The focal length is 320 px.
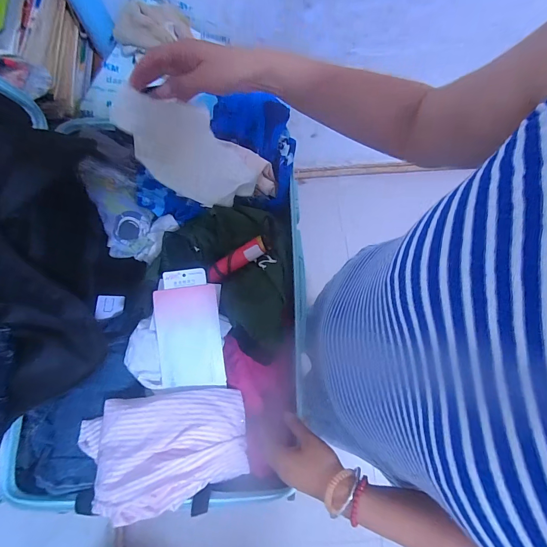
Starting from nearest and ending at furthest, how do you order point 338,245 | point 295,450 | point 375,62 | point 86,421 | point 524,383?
point 524,383 → point 295,450 → point 86,421 → point 375,62 → point 338,245

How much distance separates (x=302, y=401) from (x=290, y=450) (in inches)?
3.91

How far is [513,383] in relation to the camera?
6.55 inches

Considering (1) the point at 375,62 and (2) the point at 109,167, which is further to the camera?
(1) the point at 375,62

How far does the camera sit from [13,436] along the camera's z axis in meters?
0.479

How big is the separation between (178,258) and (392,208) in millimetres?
1286

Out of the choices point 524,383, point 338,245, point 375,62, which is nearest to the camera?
point 524,383

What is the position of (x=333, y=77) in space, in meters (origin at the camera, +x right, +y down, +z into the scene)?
(0.068, -0.223, 0.368)

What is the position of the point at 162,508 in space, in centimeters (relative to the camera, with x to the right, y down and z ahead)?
(-14.7, 31.2, 43.1)

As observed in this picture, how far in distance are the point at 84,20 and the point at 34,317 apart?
675 mm

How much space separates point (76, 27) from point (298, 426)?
36.99 inches

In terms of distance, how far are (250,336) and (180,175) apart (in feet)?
0.916

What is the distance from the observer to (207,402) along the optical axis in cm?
48.8

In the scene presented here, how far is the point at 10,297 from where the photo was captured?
50.8cm

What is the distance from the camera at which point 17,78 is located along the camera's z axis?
0.581 m

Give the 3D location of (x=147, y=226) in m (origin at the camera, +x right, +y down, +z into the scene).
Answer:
(-0.239, -0.088, 0.614)

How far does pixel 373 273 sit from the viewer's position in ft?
1.735

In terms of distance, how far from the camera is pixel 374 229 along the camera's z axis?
161.5 cm

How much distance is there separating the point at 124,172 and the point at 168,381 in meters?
0.403

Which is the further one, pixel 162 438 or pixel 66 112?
pixel 66 112

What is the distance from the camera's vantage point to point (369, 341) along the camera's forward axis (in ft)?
1.706

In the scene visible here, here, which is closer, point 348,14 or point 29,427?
point 29,427

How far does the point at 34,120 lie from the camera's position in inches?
21.53
